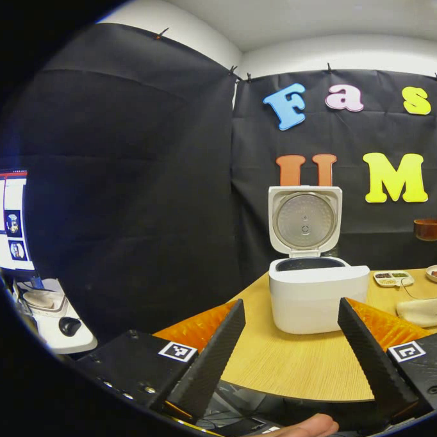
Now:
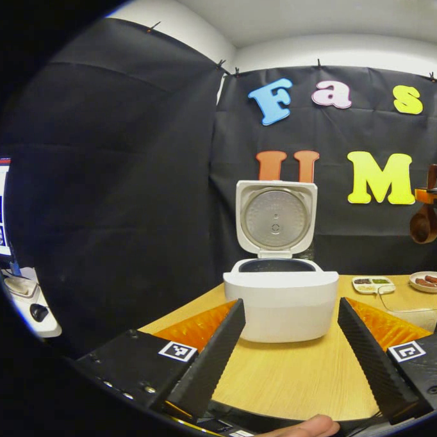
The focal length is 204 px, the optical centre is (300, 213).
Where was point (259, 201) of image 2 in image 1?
[290, 205]
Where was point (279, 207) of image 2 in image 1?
[307, 210]
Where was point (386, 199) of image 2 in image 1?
[401, 198]
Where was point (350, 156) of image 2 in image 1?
[366, 157]
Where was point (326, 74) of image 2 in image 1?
[337, 78]
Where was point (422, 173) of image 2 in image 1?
[434, 171]
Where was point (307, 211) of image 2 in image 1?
[334, 213]
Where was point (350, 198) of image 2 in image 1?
[368, 198]
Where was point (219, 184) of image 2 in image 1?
[241, 188]
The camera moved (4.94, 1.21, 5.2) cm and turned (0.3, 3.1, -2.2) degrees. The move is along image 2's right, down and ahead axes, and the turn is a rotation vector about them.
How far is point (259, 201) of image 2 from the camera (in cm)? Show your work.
In image 1: (290, 205)
Lens distortion: small
Without the rotation = (290, 205) rotated by (-0.3, -3.1, 2.2) degrees = (279, 205)
Shift in x = 279 − 259 = 20 px
Pixels from centre = 279 − 300 = -21 px
Depth = (focal length × move right − pixels from centre × move ahead) ÷ shift = (204 × 4.94 − (-21) × 5.2) ÷ 20 = (1007.76 − (-109.2)) ÷ 20 = 1116.96 ÷ 20 = 55.8 cm
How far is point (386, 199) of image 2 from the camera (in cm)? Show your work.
In image 1: (401, 198)
Lens distortion: too large to triangulate
Depth by eye ≈ 91.4 cm
